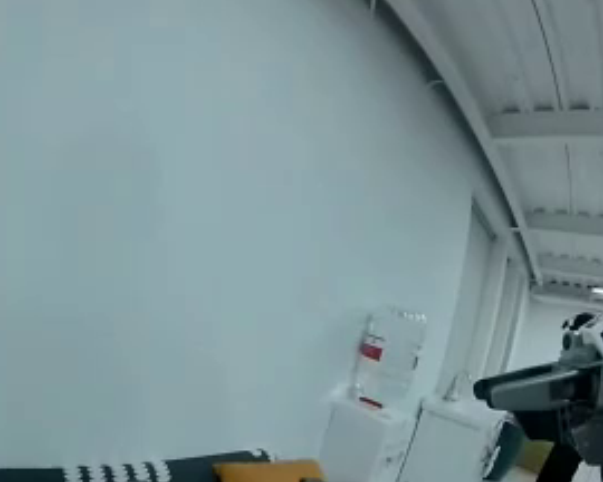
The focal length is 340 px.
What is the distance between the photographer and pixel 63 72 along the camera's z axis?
67.1 centimetres

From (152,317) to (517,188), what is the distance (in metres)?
3.879

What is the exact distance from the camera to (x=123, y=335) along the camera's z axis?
0.762 metres

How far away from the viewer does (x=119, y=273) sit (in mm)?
764

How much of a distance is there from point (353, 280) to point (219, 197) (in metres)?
0.773

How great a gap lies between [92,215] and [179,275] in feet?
0.952

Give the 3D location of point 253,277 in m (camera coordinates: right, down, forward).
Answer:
(-0.155, 0.119, 1.095)

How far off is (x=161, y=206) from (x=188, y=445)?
0.746 meters

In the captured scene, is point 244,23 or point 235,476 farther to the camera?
point 244,23

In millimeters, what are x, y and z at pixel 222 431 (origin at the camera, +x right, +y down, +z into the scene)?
(-249, 639, 986)

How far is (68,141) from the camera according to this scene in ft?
2.236

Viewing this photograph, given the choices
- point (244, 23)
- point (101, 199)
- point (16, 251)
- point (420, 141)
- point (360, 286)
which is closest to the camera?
point (16, 251)

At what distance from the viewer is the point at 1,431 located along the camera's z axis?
49.9 cm

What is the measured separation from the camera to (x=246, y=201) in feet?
3.547

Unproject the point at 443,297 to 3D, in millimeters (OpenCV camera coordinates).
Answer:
(1037, 382, 2427)

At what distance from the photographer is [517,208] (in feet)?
11.876

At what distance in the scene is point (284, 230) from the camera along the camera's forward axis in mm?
1205

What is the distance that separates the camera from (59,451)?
1.953 feet

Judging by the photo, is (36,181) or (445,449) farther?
(445,449)

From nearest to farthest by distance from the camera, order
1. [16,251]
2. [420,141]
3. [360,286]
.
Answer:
1. [16,251]
2. [360,286]
3. [420,141]

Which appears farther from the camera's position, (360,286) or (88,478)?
(360,286)

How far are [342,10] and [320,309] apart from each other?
1380 millimetres

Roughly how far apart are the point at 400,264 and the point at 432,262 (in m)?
0.464
